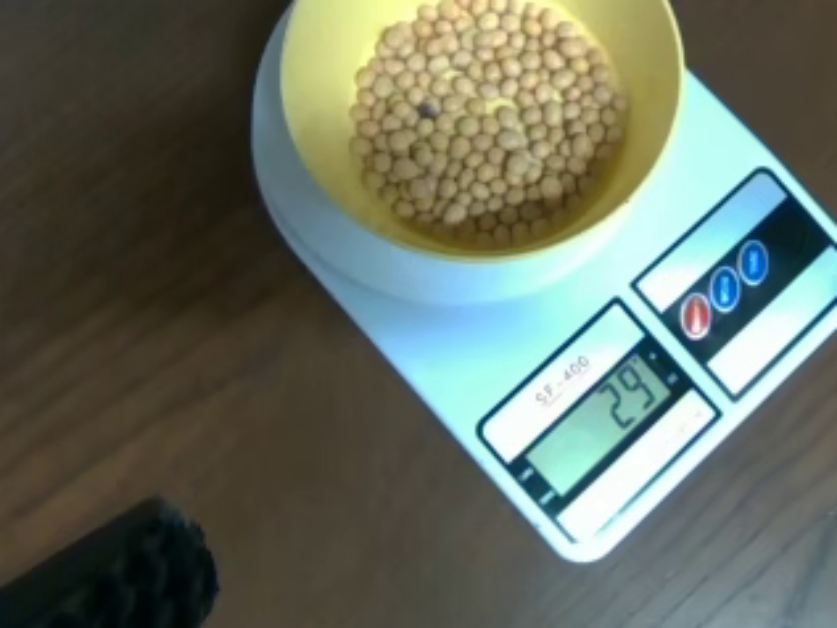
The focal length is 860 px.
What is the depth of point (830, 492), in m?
0.309
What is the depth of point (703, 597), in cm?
29.9
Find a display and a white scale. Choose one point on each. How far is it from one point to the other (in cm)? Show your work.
Display: pixel (629, 391), depth ~ 29.7 cm
White scale: pixel (587, 360), depth ~ 29.7 cm
Gap in the image plane ~ 1.8 cm
Depth gap = 29.7 - 29.7 = 0.0 cm
Distance = sqrt(gap in the image plane**2 + depth gap**2) = sqrt(1.8**2 + 0.0**2) = 1.8 cm
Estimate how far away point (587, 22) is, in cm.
29.5
